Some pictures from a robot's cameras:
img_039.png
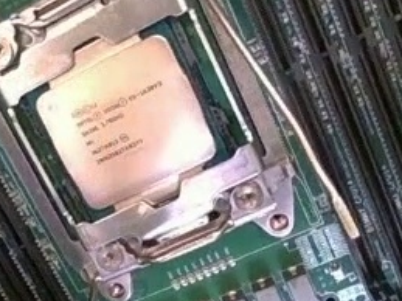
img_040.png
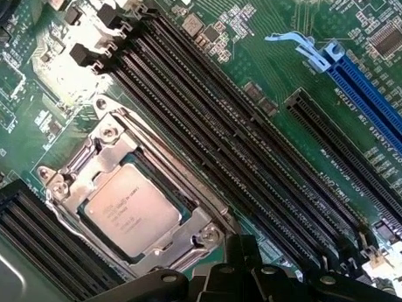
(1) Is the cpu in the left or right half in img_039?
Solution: left
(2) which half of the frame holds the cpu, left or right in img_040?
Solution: left
